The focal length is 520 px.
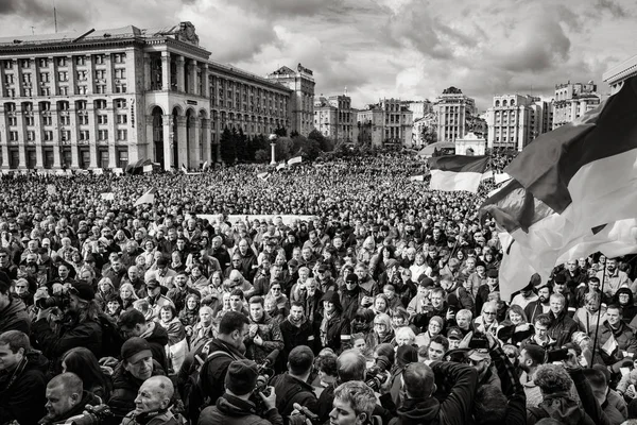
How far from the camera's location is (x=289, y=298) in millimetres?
8211

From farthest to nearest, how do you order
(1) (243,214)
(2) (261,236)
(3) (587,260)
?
(1) (243,214) > (2) (261,236) > (3) (587,260)

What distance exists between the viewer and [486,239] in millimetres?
13336

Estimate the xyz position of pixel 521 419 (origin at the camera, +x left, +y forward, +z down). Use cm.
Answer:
(-129, 328, 131)

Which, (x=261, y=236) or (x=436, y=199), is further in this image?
(x=436, y=199)

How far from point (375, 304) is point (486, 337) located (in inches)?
110

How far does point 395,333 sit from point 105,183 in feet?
123

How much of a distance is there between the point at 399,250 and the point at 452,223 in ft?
18.0

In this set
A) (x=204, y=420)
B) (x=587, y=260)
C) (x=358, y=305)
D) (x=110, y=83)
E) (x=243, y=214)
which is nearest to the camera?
(x=204, y=420)

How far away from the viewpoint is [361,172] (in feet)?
179

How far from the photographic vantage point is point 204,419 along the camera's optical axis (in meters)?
3.14

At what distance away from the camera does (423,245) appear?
35.2 feet

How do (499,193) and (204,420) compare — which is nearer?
(204,420)

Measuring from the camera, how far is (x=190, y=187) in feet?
111

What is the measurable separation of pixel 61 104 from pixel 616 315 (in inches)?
3008

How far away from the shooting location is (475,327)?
19.0 ft

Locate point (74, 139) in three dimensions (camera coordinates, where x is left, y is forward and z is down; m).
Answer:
(32.75, 69.44, -9.78)

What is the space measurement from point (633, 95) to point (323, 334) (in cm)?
407

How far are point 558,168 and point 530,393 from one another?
1.81m

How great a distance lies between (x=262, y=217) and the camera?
66.1ft

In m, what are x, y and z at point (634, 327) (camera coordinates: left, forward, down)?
(-3.66, 5.99, 1.34)

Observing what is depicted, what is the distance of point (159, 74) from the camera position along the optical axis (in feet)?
230

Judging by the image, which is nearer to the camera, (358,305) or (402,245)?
(358,305)
